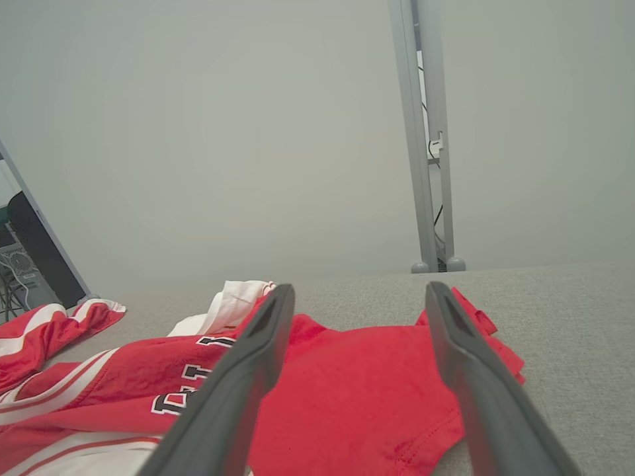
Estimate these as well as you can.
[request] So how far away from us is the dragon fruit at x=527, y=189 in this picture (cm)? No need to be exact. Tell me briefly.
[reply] No dragon fruit in view, so I can't say.
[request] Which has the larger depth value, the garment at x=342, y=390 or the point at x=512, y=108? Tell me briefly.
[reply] It would be the point at x=512, y=108.
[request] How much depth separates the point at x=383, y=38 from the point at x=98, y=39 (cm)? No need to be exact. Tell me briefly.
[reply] About 14 cm further away.
